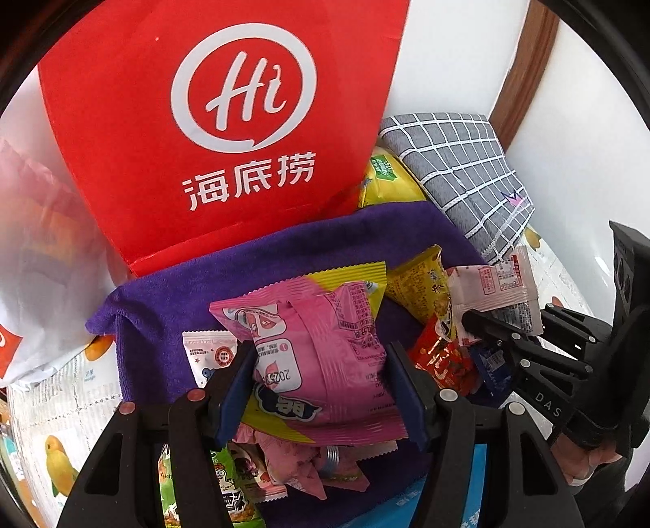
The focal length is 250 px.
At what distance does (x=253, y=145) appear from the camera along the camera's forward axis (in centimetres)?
13.7

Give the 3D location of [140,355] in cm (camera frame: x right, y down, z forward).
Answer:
(-13.4, 5.5, 14.4)

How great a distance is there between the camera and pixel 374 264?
146 mm

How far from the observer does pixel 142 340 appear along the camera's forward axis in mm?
154

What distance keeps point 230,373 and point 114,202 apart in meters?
0.13

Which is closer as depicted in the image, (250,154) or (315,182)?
(250,154)

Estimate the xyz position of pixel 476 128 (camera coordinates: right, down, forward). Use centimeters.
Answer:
(28.6, -28.2, 33.0)

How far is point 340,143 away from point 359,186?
0.07 m

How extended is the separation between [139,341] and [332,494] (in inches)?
6.93

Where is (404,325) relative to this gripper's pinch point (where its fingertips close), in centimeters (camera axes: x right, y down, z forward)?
(7.1, 0.2, 7.3)

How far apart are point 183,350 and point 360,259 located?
0.18m

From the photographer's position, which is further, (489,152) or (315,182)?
(489,152)

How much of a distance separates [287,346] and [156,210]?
0.417ft

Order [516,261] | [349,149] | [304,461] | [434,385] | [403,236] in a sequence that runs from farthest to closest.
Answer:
[403,236], [349,149], [516,261], [304,461], [434,385]

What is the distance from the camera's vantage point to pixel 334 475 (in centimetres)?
10.5

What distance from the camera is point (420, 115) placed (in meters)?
0.28

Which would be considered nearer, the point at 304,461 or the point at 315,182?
the point at 304,461

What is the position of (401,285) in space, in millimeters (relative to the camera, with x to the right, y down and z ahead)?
(67, 3, 201)

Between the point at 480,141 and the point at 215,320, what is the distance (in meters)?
0.50

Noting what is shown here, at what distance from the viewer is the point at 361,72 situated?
0.12 m

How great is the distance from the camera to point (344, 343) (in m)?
0.10

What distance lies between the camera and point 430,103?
30.0cm

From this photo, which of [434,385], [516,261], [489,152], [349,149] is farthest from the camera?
[489,152]

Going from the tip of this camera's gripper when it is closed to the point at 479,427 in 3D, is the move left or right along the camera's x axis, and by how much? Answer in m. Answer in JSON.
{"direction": "right", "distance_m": 0.051}

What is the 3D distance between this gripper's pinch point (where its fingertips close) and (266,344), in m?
0.04

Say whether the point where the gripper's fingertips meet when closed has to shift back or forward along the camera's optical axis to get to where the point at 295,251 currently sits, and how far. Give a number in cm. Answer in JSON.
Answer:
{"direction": "forward", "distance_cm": 8.5}

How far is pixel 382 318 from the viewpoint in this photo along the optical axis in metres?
0.21
